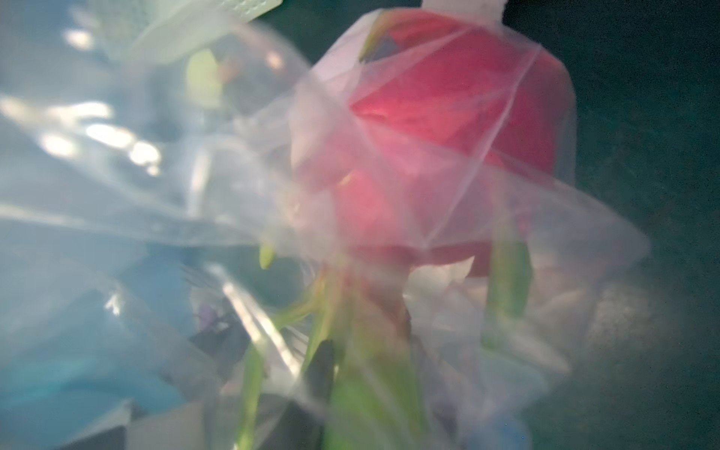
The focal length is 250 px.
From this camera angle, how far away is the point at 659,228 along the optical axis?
148 millimetres

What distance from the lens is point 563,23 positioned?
150mm

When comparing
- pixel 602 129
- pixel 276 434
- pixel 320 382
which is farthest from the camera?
pixel 602 129

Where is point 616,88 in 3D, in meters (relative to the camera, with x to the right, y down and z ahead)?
(0.150, -0.069, 0.147)

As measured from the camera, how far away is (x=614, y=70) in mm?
146

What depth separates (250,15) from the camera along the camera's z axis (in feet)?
0.987

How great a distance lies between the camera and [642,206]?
15.0 cm

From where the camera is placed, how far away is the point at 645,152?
146 mm

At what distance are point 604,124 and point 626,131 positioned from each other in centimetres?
1.1

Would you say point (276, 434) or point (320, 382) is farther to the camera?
point (320, 382)

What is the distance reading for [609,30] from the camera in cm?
14.4

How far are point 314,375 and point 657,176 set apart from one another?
0.209 metres

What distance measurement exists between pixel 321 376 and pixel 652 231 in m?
0.202

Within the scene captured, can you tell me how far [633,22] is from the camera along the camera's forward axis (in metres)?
0.140

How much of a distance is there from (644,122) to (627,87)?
2.1 centimetres

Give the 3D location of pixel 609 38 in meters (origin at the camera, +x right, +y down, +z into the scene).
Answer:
(0.144, -0.095, 0.145)
